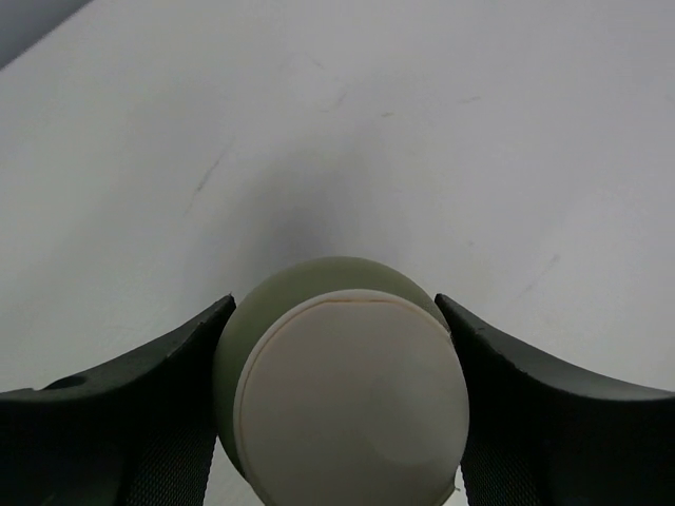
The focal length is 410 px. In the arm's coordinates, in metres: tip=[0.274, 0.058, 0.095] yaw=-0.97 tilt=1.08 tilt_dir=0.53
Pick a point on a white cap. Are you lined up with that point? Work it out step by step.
White cap: at (352, 397)
Spot straight below the gripper: (336, 305)
Gap right in the image ≈ -0.005 m, after correcting for the viewing angle (in raw pixels, the point is right of the landing spot)
Gap up in the image ≈ -0.023 m
Image right, in the arm's axes = (cos(yaw), sin(yaw)) = (cos(-0.97), sin(-0.97)) = (0.565, -0.825)
Image up, in the arm's axes = (-sin(yaw), cos(yaw)) = (0.825, 0.565)
Move = gap right × image right + gap up × image up = -0.005 × (0.565, -0.825) + (-0.023) × (0.825, 0.565) = (-0.022, -0.009) m
Goal = tip + move = (0.274, 0.058) + (-0.022, -0.009) = (0.252, 0.049) m
Length of the move = √((-0.022)² + (-0.009)²) = 0.024 m
Lined up (within 0.02 m)? 0.024 ≥ 0.02, so no
